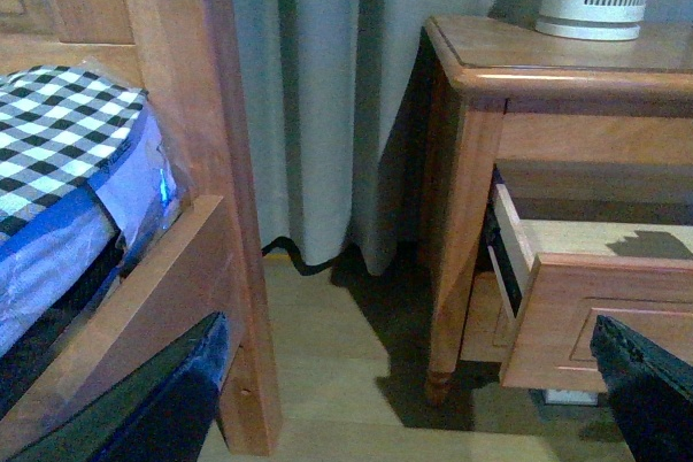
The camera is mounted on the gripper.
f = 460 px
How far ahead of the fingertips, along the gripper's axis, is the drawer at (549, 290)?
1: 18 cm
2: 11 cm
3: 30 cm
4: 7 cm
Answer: 1: 18 cm
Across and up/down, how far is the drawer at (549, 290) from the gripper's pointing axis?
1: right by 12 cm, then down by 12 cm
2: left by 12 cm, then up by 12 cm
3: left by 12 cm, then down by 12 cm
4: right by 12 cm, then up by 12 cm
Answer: 1: right by 12 cm, then down by 12 cm
